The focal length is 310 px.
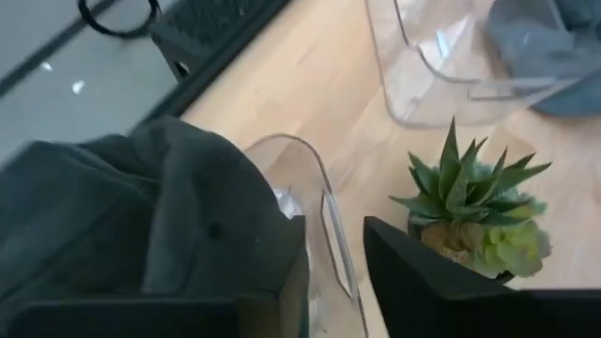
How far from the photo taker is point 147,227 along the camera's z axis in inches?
5.91

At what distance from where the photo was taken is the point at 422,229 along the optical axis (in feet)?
0.81

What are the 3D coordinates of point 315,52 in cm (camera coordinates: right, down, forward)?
(1.5, -14.8, 37.2)

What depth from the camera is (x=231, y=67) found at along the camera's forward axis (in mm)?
356

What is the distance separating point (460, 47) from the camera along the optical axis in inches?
15.36

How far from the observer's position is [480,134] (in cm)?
35.3

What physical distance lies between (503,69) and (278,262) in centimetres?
43.0

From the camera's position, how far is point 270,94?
0.35 m

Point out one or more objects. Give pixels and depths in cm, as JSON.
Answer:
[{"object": "hat", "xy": [141, 216], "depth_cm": 14.9}]

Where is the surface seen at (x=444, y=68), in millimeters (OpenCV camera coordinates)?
(177, -131, 378)

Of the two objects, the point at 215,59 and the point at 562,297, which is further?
the point at 215,59

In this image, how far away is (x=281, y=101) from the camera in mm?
348

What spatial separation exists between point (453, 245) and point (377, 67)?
0.770ft

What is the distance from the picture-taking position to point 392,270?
0.250 feet

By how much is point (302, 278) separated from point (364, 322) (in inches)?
9.13

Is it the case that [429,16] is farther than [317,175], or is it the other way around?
[429,16]

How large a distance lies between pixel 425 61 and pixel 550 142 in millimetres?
174

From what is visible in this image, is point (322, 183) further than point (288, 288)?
Yes
